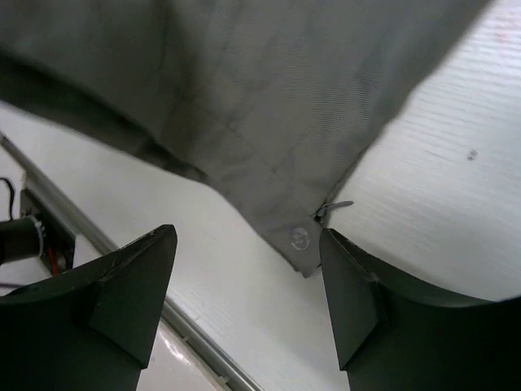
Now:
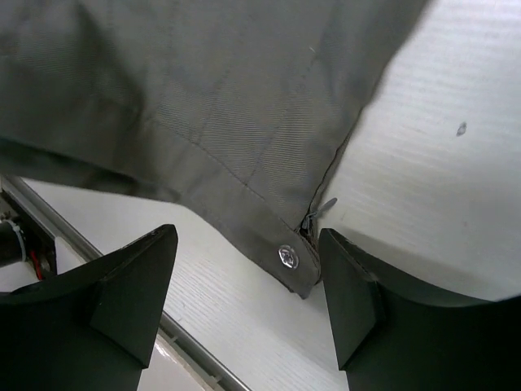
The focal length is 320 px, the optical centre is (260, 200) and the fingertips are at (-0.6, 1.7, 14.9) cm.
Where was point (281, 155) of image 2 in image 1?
[310, 150]
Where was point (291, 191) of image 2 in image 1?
[313, 183]
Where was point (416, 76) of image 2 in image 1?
[435, 107]
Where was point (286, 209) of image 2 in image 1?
[306, 197]
